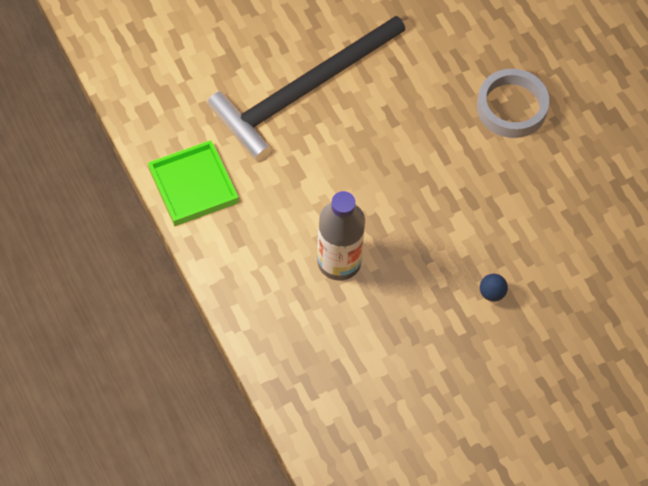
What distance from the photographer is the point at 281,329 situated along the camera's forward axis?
247.2 cm

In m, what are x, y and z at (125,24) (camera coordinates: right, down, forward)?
(-0.278, -0.306, 2.683)

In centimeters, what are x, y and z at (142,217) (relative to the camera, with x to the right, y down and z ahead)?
(-34.1, -4.8, 359.5)

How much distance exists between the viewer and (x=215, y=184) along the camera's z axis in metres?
2.565

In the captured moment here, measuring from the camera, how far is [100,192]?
3618 mm

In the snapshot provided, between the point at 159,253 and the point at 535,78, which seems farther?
the point at 159,253

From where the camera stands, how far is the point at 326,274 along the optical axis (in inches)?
98.56

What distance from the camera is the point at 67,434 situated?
3.390 meters

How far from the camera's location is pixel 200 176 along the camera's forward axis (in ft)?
8.432

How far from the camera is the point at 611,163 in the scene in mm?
2599

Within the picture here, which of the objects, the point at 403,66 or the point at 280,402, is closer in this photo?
the point at 280,402

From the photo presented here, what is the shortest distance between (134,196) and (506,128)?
3.903 feet

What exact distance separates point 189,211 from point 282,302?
0.182 m

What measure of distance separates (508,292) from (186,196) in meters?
0.445

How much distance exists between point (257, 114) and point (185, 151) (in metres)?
0.111

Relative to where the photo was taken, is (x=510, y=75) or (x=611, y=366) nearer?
(x=611, y=366)

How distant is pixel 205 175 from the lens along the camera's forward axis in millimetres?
2571
